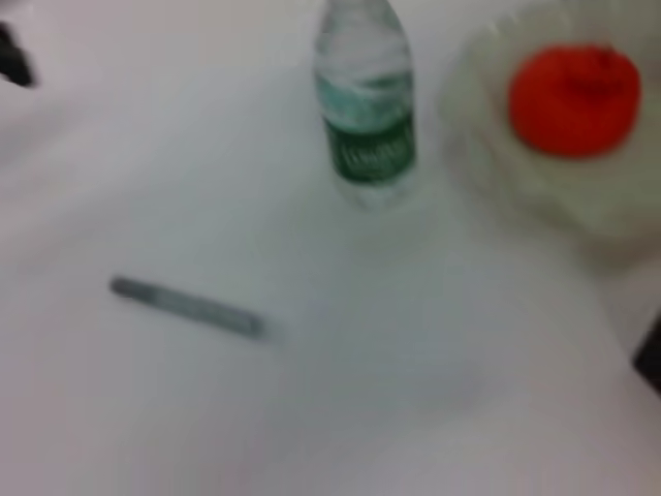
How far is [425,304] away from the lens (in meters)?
0.39

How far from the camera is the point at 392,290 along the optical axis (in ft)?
1.32

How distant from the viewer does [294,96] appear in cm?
52.9

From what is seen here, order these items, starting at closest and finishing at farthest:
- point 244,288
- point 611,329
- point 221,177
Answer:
1. point 611,329
2. point 244,288
3. point 221,177

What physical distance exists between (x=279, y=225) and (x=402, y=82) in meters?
0.14

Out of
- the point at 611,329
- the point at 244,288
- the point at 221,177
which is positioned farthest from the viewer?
the point at 221,177

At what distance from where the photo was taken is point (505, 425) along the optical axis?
1.127ft

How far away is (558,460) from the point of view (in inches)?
12.97

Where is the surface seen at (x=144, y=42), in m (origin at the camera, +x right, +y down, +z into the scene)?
(-0.187, -0.200, 0.610)

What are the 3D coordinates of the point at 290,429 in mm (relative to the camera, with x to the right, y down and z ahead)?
(-27, 103, 360)

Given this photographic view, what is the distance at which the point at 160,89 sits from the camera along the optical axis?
561 millimetres

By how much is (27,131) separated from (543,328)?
458 millimetres

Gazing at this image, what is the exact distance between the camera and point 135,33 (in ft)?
2.04

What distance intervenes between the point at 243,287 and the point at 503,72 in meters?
0.24

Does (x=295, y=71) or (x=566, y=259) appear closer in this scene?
(x=566, y=259)

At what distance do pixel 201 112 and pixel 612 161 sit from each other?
1.069 ft

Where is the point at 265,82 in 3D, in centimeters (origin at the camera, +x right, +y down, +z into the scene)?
(-6.2, -14.6, 54.6)

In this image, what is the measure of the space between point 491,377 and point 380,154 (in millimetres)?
151

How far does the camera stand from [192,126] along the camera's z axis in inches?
20.66

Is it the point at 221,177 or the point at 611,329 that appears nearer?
the point at 611,329

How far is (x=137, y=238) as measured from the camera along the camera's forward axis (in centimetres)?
46.1

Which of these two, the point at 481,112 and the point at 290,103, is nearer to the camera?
the point at 481,112

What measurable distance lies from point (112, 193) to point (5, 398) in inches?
6.65
